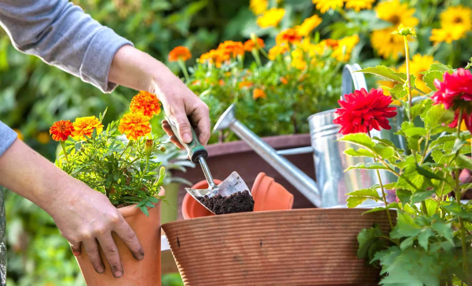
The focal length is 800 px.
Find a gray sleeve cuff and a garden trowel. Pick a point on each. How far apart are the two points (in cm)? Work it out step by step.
Gray sleeve cuff: at (101, 58), depth ≈ 157.7 cm
Garden trowel: at (212, 188), depth ≈ 142.4 cm
Gap in the image plane ≈ 33.2 cm
Depth gap = 157.7 - 142.4 = 15.3 cm
Total distance = sqrt(gap in the image plane^2 + depth gap^2) = sqrt(33.2^2 + 15.3^2) = 36.6 cm
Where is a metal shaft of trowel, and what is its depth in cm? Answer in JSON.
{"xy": [207, 172], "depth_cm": 141.8}
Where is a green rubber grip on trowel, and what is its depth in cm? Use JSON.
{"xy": [191, 146], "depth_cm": 144.4}
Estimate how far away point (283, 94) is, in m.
2.111
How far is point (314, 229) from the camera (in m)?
1.167
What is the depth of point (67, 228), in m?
1.233
